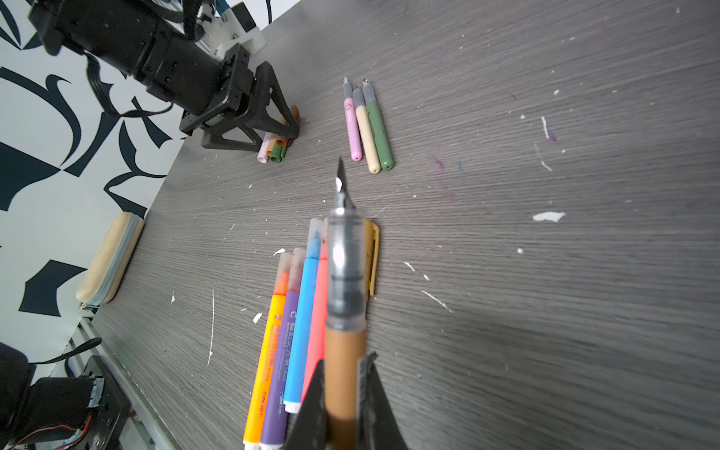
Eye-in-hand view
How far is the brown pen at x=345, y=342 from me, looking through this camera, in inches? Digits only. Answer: 2.6
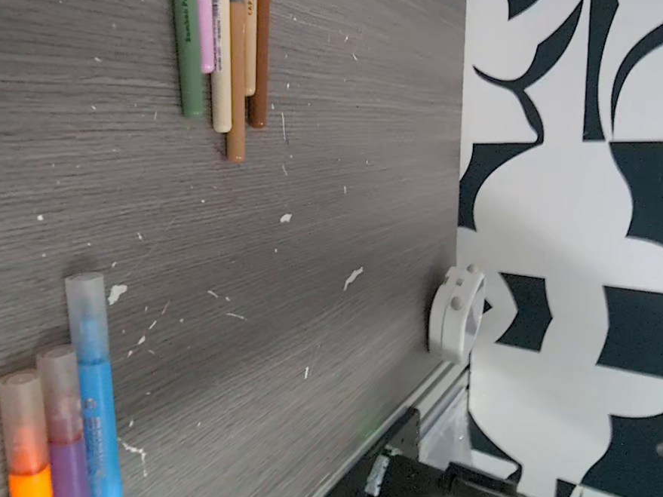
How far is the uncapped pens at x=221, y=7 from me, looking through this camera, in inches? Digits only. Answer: 10.2
